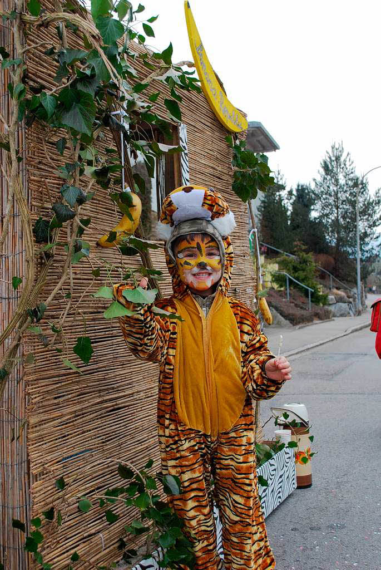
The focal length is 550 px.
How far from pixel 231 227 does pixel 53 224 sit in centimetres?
89

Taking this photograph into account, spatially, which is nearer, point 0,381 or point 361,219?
point 0,381

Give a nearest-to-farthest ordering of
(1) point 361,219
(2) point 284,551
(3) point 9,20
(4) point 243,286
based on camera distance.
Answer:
1. (3) point 9,20
2. (2) point 284,551
3. (4) point 243,286
4. (1) point 361,219

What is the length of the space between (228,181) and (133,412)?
6.87 feet

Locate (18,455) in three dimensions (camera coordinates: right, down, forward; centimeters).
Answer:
(-73, 72, 232)

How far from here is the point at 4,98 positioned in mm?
2365

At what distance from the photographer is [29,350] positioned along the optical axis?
2.36 meters

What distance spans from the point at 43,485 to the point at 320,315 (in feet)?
64.6

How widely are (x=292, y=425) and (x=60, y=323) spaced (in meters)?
2.81

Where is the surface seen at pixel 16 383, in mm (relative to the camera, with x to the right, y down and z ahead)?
(-739, 419, 2318)

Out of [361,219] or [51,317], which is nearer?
[51,317]

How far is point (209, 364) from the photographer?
2.46m

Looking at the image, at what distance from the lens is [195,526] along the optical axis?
2.39m

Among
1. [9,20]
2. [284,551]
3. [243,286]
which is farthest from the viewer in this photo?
[243,286]

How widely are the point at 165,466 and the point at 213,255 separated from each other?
3.23 feet

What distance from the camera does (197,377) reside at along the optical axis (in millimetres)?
2439

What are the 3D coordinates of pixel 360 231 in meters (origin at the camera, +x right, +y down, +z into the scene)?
(9.93, -3.11, 31.95)

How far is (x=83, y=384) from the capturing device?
8.87 feet

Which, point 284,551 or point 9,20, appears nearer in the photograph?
point 9,20

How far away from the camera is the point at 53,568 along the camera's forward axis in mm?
2400

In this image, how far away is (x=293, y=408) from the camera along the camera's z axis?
4441 millimetres

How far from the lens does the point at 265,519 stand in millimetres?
3857

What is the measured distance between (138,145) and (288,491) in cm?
297
